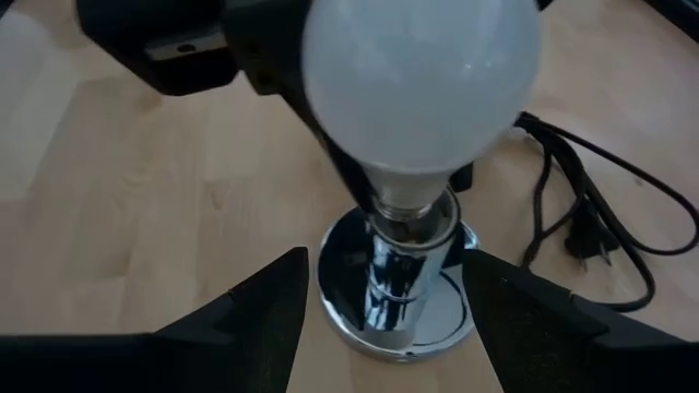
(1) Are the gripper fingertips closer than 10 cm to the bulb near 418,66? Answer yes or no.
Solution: Yes
